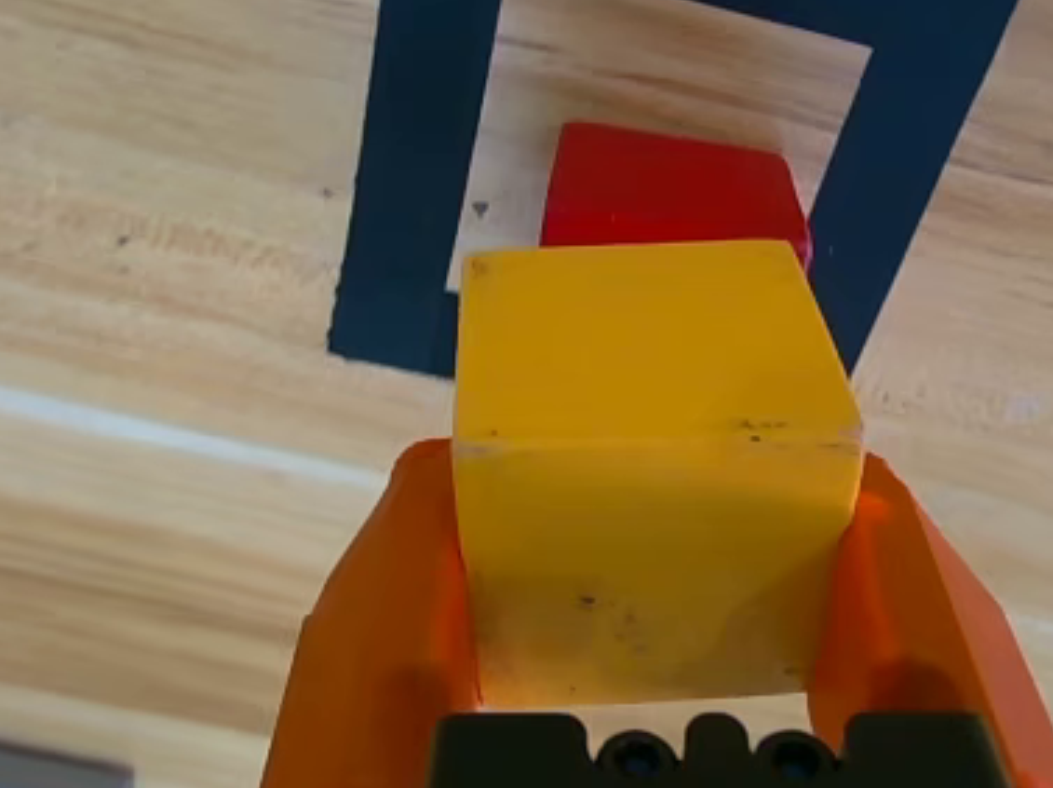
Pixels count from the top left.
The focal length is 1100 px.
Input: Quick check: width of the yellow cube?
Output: 4.2 centimetres
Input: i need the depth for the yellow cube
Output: 11.2 centimetres
